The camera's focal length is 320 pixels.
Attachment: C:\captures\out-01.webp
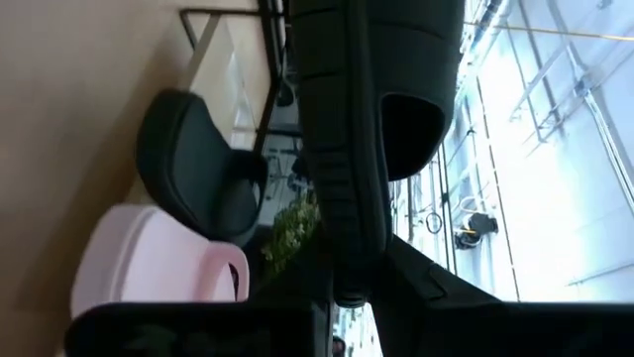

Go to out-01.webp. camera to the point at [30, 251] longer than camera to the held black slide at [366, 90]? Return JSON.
{"result": true}
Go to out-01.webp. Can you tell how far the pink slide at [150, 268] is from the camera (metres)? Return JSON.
{"result_m": 0.187}
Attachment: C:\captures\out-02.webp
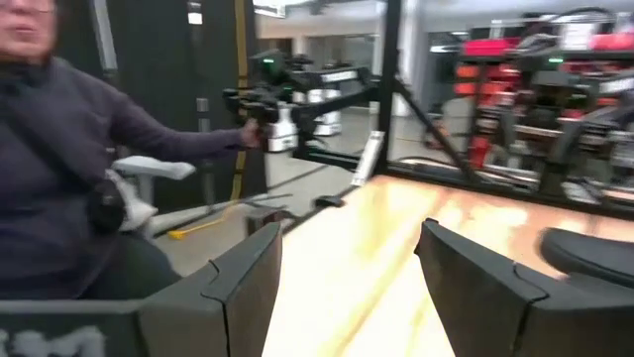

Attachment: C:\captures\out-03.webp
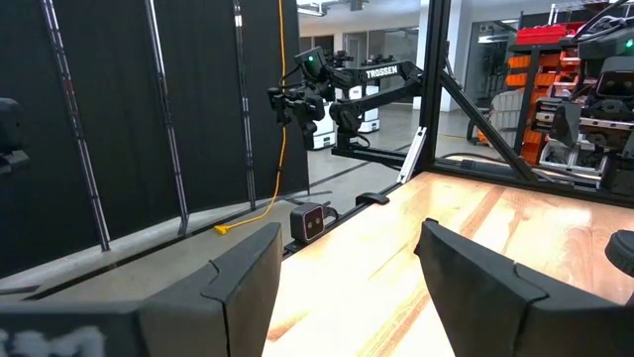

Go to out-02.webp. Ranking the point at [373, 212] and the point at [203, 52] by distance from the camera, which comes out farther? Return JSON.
{"result": "point at [203, 52]"}
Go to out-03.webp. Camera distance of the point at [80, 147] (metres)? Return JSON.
{"result_m": 1.587}
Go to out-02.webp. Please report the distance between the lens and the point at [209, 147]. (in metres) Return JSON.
{"result_m": 0.793}
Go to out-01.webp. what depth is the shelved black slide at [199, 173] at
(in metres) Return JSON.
{"result_m": 0.252}
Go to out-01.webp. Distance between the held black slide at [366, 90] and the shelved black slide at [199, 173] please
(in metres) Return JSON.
{"result_m": 0.207}
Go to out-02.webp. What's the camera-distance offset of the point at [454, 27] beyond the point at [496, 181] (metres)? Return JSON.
{"result_m": 3.830}
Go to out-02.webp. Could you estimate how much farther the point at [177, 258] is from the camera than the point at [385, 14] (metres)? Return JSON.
{"result_m": 1.080}
